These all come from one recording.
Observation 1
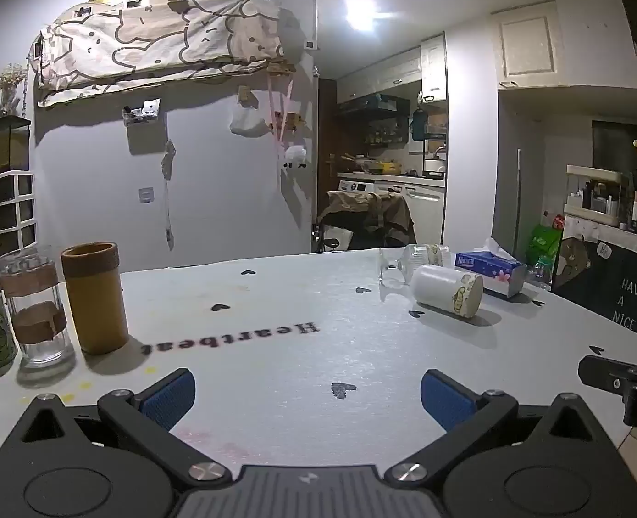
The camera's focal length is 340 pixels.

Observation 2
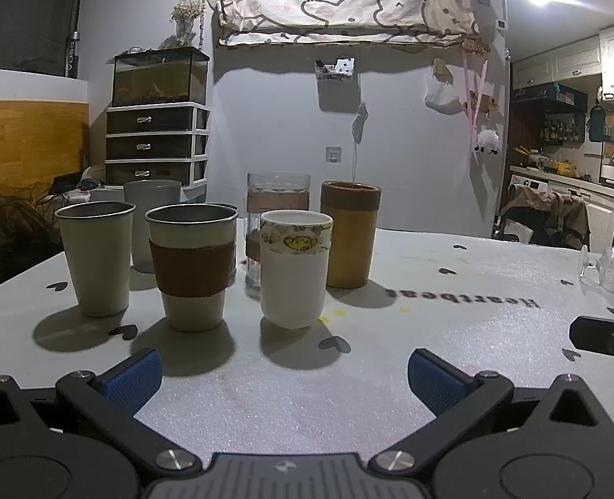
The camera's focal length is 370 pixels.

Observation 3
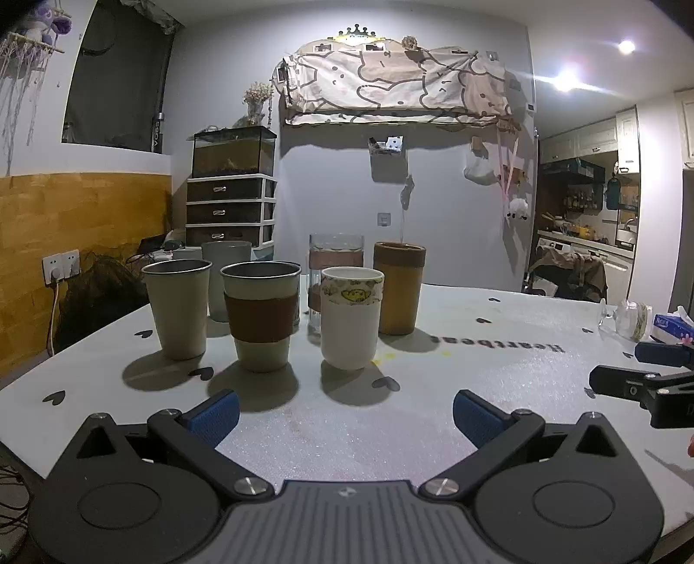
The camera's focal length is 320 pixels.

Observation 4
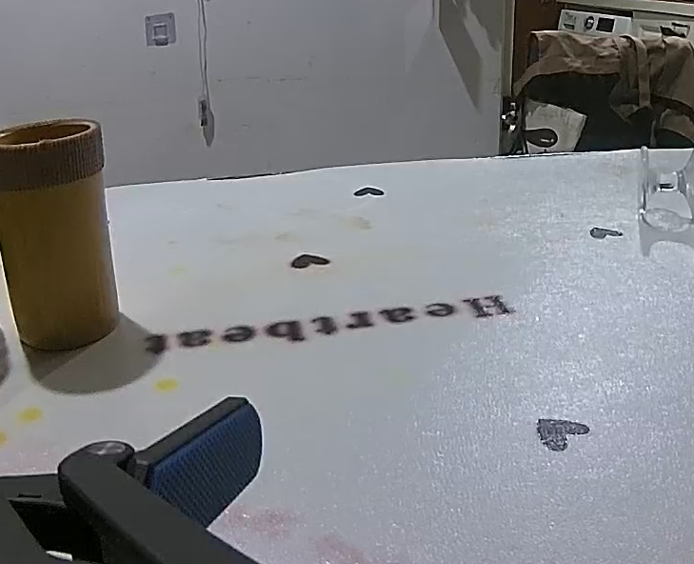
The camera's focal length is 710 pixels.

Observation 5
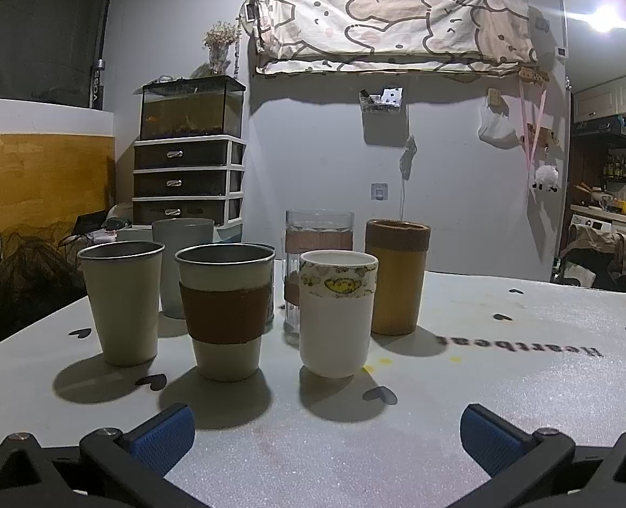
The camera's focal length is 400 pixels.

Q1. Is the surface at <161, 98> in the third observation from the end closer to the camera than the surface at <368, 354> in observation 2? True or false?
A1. false

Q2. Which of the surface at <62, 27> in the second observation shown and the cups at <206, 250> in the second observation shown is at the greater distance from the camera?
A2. surface at <62, 27> in the second observation shown

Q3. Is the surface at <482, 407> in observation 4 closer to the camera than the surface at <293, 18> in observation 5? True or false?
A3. true

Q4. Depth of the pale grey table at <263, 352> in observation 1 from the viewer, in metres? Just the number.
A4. 0.368

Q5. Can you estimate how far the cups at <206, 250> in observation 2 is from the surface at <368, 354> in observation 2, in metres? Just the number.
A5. 0.165

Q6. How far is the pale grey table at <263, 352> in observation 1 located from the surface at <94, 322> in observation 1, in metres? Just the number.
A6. 0.204

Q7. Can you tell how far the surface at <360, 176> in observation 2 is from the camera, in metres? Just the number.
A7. 1.355

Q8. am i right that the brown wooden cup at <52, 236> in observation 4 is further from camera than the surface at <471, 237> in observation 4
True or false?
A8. false

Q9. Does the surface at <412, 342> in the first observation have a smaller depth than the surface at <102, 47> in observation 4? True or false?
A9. true

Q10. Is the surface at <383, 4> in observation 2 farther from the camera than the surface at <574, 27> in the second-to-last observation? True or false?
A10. false

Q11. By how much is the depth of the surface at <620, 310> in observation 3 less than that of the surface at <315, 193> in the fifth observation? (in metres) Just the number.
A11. 0.907

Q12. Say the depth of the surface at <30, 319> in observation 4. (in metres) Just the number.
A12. 0.394

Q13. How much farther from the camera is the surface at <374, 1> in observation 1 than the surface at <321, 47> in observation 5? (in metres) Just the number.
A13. 0.364

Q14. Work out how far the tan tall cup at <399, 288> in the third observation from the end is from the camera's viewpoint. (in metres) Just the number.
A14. 0.433

